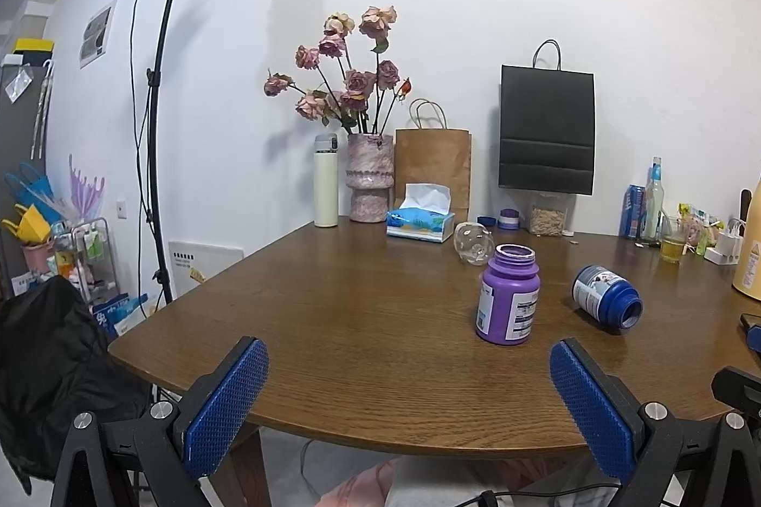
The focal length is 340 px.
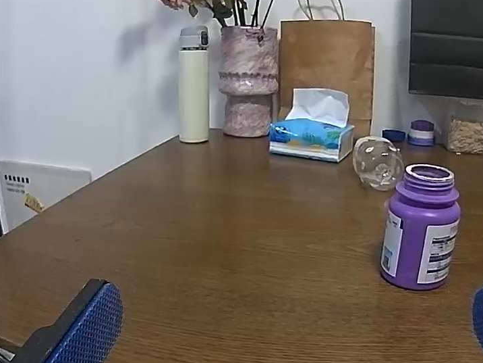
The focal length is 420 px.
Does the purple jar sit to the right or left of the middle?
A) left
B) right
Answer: B)
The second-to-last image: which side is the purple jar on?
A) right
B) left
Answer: A)
